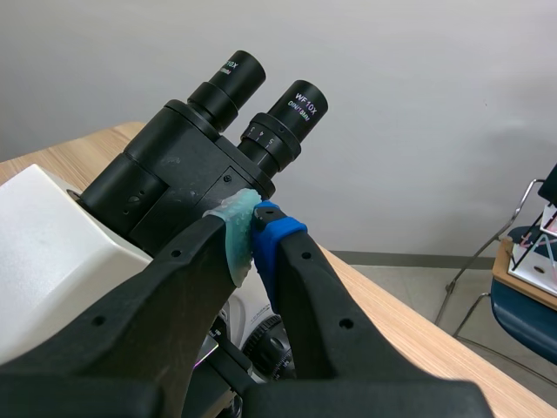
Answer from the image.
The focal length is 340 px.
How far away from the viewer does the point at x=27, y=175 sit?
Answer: 0.17 metres.
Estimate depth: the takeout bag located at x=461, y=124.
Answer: Can't see any takeout bag.
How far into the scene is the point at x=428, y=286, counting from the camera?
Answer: 1.47 metres.
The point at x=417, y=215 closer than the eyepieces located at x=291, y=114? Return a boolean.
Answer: False
